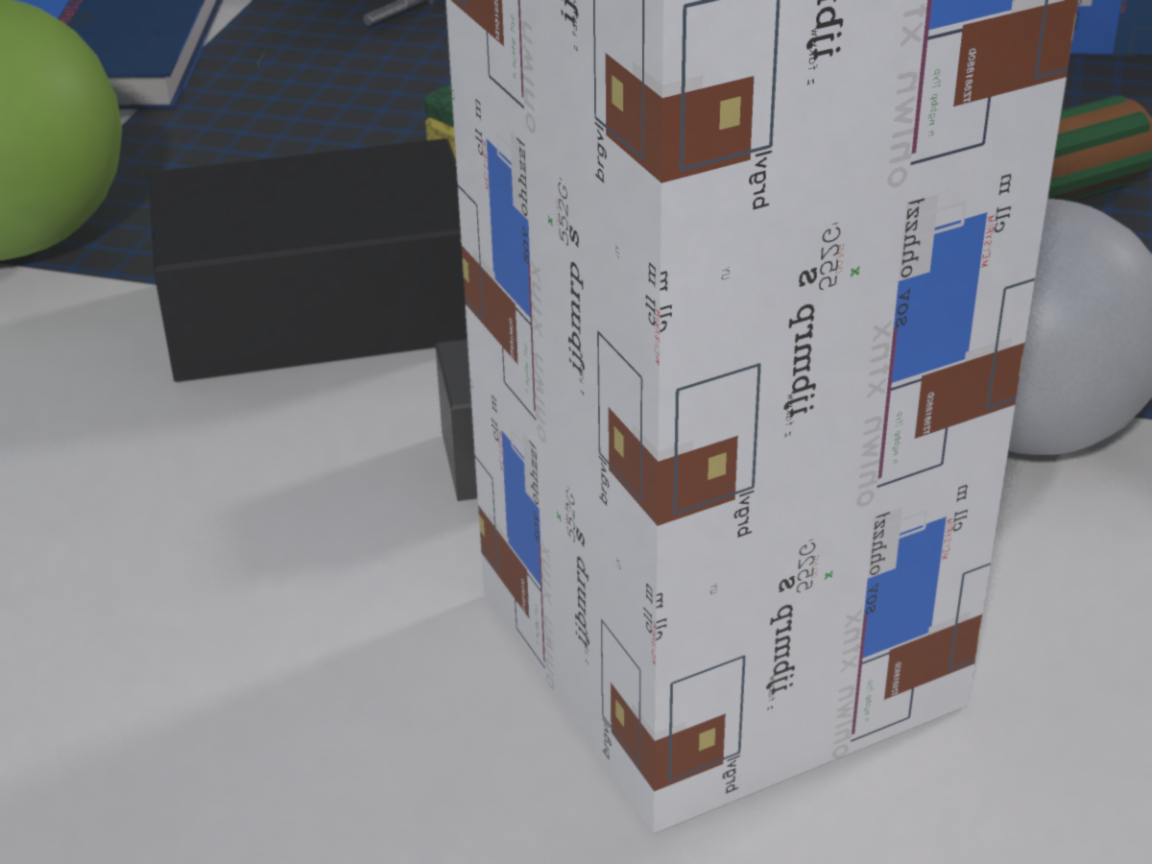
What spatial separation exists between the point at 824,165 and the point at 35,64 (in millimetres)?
267

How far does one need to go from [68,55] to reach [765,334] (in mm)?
265

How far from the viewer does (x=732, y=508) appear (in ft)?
0.932

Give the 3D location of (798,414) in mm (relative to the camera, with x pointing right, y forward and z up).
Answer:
(35, 280, 3)

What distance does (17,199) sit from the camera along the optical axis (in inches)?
17.87

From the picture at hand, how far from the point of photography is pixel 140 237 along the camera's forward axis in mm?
496

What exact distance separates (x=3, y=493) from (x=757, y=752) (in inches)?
7.36

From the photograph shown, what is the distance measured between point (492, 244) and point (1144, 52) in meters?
0.346

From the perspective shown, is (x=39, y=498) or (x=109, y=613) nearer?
(x=109, y=613)

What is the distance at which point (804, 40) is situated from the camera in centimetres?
24.1

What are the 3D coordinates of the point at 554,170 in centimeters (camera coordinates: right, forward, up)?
(-0.3, 27.6, 4.0)

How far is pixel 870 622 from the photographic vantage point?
1.039ft

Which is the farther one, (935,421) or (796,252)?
(935,421)

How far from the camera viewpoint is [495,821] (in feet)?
1.064

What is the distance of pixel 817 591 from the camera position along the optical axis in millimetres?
305

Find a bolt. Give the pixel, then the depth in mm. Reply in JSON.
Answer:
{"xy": [392, 10], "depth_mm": 611}

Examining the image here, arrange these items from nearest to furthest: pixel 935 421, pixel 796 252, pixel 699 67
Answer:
pixel 699 67, pixel 796 252, pixel 935 421

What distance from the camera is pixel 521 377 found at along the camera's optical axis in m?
0.315
